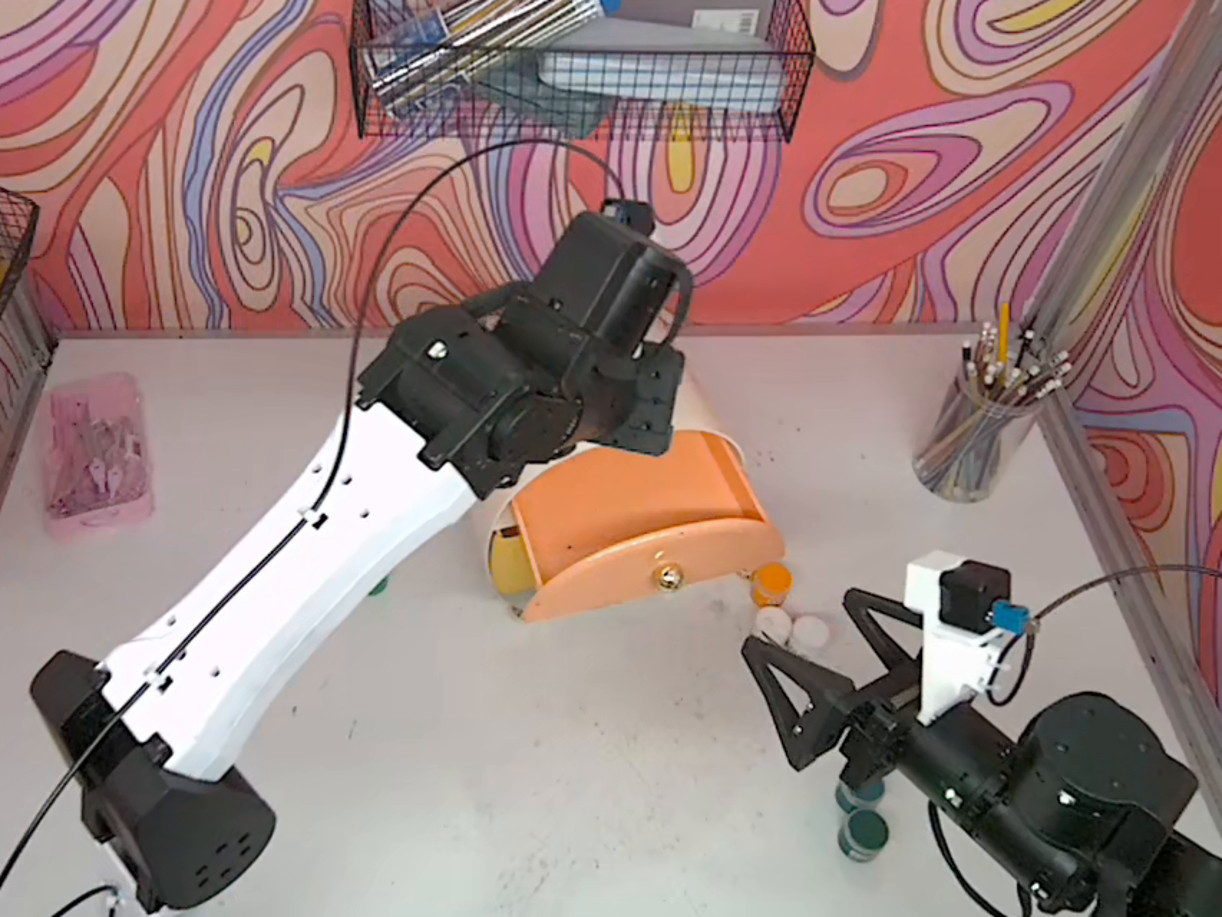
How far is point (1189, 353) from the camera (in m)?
1.005
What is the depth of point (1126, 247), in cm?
111.5
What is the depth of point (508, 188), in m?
1.125
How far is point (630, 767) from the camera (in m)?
0.905
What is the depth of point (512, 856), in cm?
85.4
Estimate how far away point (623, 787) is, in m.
0.896
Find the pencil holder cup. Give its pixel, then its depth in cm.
(1004, 373), 96.8 cm
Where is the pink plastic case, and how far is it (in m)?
(93, 459), 1.091 m
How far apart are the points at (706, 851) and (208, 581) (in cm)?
56.0
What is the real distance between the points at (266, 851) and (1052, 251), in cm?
107.9
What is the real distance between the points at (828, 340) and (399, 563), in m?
0.885
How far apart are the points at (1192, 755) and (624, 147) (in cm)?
77.1
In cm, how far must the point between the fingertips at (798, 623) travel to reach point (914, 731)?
10.6
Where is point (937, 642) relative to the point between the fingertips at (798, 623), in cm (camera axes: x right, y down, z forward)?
4.7, -0.9, -10.5
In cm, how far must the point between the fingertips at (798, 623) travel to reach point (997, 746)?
14.0
